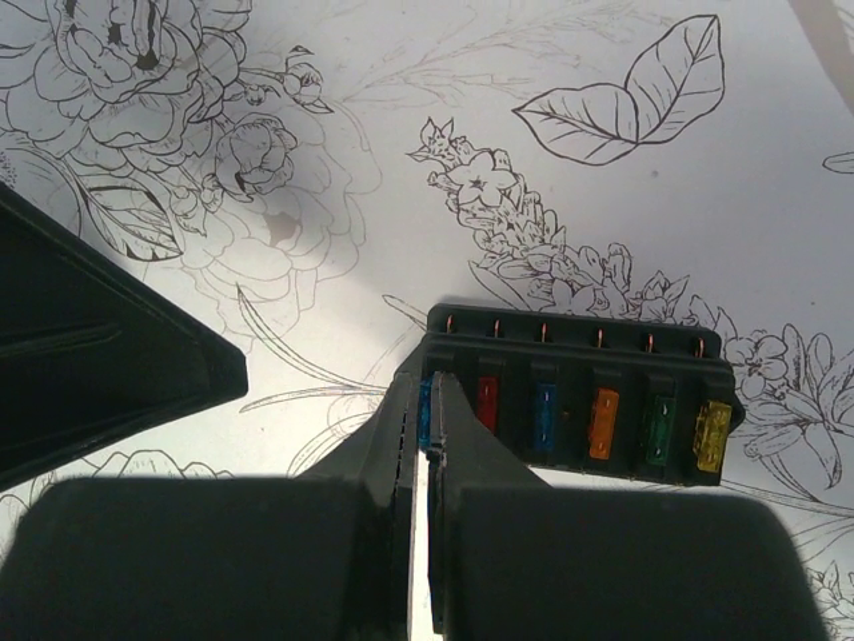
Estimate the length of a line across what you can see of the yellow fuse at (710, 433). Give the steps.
Physical size ≈ 2.2 cm
Edges: (705, 471), (716, 401)
Size in pixels = √((716 - 705)² + (471 - 401)²) = 71 px
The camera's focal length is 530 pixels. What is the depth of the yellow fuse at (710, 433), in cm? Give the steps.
Distance from the camera = focal length × physical size / size in pixels = 530 × 2.2 / 71 = 16.4 cm
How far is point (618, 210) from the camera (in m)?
0.171
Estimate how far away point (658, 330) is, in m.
0.163
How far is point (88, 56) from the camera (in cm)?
19.1
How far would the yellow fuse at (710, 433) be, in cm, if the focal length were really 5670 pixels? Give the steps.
Distance from the camera = focal length × physical size / size in pixels = 5670 × 2.2 / 71 = 175.7 cm
